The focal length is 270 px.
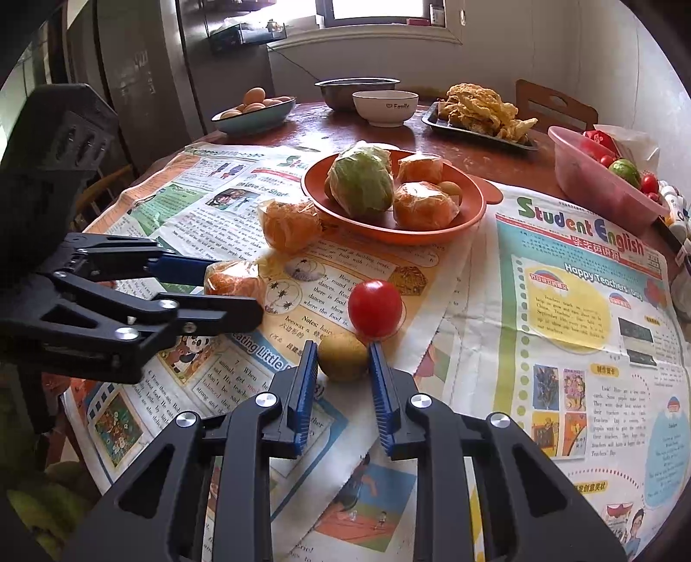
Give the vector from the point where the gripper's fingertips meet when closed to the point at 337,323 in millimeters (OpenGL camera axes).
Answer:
(-4, 15, -18)

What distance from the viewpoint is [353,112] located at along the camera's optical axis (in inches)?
18.60

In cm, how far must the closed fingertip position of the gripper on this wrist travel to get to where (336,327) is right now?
2.1

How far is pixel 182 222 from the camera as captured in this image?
0.23 m

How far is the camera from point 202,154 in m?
0.38

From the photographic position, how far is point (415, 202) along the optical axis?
0.16 meters

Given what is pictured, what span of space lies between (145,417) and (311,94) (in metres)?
1.39

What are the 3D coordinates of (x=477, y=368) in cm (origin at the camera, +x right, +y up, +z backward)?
(7.0, -4.3, -12.0)

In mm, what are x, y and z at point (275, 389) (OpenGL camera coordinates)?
(-24, -37, -88)

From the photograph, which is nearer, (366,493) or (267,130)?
(366,493)

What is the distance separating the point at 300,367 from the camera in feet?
0.33

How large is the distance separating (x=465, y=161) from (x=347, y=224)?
0.753 feet

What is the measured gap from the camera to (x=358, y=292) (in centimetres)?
13.2

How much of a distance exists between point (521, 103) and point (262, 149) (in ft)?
3.35

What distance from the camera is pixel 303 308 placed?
0.509 ft

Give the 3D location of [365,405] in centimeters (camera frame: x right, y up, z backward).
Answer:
(1.1, -5.6, -11.4)

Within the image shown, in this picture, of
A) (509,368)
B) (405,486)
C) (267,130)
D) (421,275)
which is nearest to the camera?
(405,486)

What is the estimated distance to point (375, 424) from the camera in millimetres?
107

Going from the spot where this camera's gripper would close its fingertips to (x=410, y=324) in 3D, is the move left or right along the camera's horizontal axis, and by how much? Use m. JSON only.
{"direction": "right", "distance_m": 0.036}

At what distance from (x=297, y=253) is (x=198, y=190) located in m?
0.21

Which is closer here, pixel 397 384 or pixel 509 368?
pixel 397 384

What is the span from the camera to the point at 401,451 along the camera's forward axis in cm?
6.6

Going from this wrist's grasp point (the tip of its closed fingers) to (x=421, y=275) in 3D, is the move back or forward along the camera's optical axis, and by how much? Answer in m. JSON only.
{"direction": "forward", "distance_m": 0.035}

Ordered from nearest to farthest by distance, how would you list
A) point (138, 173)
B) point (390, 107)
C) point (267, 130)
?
point (390, 107), point (267, 130), point (138, 173)

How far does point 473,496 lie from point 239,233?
241 mm

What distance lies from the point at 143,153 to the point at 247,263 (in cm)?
117.4

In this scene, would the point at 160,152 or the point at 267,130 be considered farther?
the point at 160,152
